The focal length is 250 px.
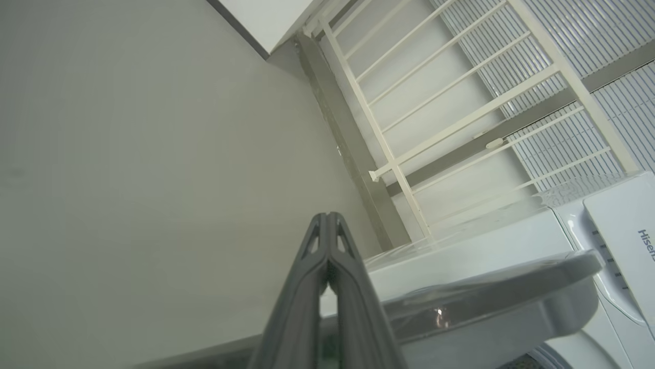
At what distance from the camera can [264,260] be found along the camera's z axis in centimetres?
71.4

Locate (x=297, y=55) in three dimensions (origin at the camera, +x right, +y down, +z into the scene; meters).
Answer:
(-0.170, -0.778, 1.348)

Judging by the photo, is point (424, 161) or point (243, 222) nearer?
point (243, 222)

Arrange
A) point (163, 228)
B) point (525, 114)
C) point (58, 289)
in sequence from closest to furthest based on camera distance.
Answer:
point (58, 289) < point (163, 228) < point (525, 114)

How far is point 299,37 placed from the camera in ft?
4.287

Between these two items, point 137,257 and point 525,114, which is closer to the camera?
point 137,257

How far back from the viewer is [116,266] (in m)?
0.464

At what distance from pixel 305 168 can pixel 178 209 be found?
521 mm

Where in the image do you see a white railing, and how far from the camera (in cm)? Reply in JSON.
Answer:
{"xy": [409, 103], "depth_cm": 118.5}

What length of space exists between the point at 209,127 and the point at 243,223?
307mm

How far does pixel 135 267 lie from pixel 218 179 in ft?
0.972

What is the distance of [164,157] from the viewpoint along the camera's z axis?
1.996 ft

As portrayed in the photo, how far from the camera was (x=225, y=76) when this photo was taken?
34.34 inches

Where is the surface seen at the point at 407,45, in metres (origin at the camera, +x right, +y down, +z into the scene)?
(0.377, -0.729, 1.174)

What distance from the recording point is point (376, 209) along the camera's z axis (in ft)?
3.926

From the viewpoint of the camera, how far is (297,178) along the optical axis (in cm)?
95.0

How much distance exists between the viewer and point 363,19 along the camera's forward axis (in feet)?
4.199

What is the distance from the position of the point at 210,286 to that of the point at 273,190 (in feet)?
1.161
